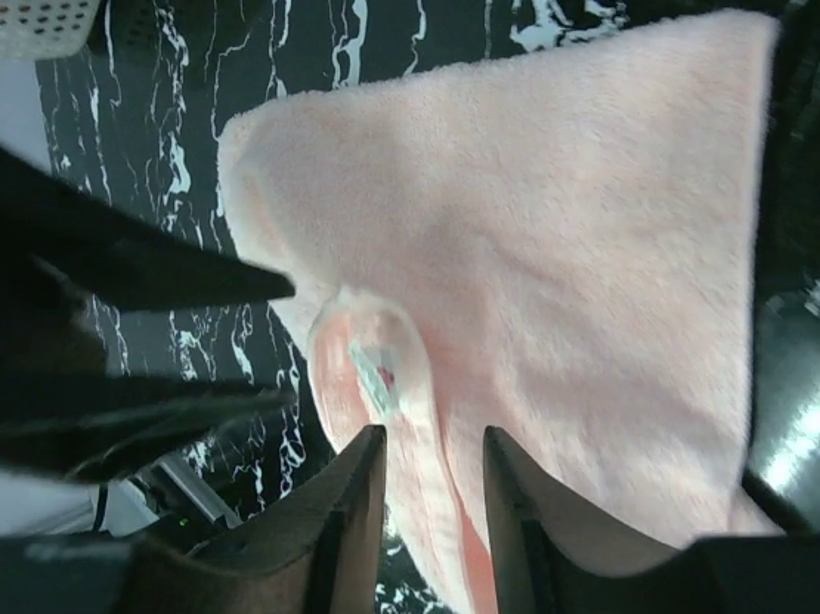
Estimate how far from the lens the towel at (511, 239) is. [cm] No need to be exact. 23 centimeters
Give me the range from the camera to the rectangular white plastic lattice basket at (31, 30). [cm] No need to be exact. 37 centimeters
The towel, left or right of the fingertips, and how much? [cm] No need to be exact. right by 3 centimeters
